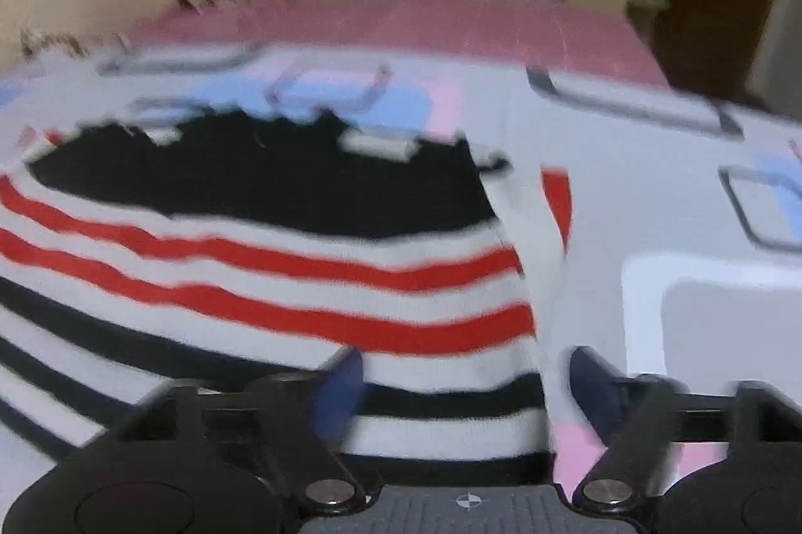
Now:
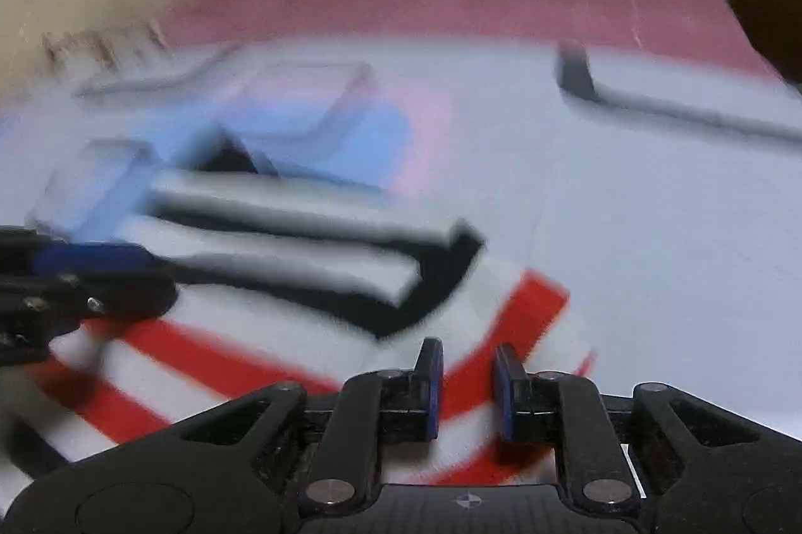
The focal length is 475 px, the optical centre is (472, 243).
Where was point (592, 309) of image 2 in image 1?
[578, 197]
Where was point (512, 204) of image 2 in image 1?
[516, 146]
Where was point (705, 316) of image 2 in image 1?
[648, 205]
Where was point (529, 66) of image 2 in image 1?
[508, 73]
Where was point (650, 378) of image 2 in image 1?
[621, 230]
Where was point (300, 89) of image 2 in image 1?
[336, 75]
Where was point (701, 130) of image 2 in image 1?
[633, 116]
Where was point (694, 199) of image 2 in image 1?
[632, 151]
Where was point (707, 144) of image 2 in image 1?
[638, 124]
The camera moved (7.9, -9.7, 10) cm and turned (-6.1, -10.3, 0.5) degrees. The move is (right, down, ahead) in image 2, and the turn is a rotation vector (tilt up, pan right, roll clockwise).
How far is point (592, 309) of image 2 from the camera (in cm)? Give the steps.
Match in image 1: (578, 197)
Lens distortion: small
Corrected for the turn = (578, 197) rotated by (6.1, 10.3, -0.5) degrees = (675, 139)
Parallax in y = 139 - 309 = -170 px
Pixels from centre = 139 - 243 = -104 px
Depth = (focal length * move down - pixels from centre * move ahead) / parallax = (475 * (-9.7) - (-104) * 10) / (-170) = (-4607.5 - (-1040)) / (-170) = -3567.5 / (-170) = 21.0 cm
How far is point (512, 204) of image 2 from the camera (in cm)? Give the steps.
Match in image 1: (516, 146)
Lens distortion: small
Corrected for the turn = (516, 146) rotated by (6.1, 10.3, -0.5) degrees = (606, 87)
Parallax in y = 87 - 204 = -117 px
Pixels from centre = 87 - 243 = -156 px
Depth = (focal length * move down - pixels from centre * move ahead) / parallax = (475 * (-9.7) - (-156) * 10) / (-117) = (-4607.5 - (-1560)) / (-117) = -3047.5 / (-117) = 26.0 cm
